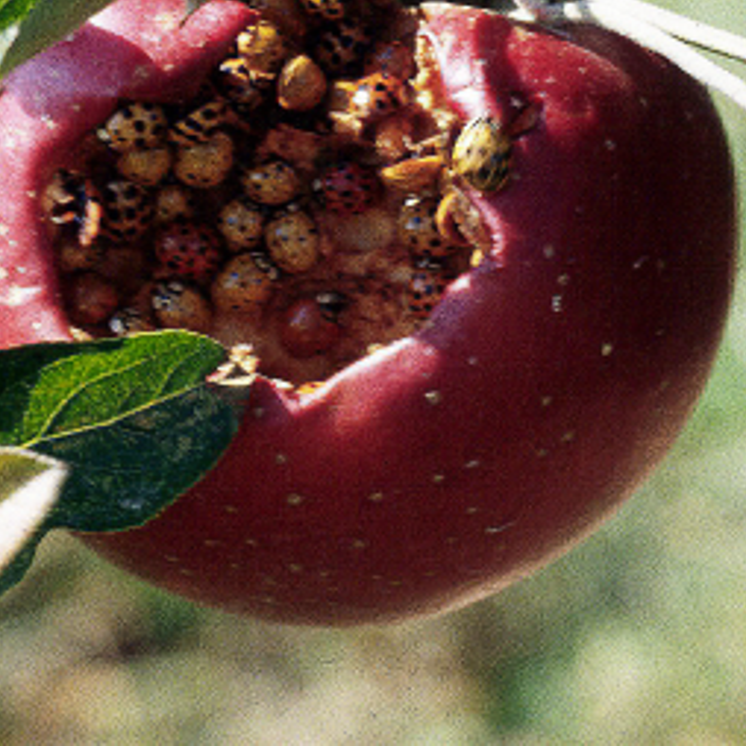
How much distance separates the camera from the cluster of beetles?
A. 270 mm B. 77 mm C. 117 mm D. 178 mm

A

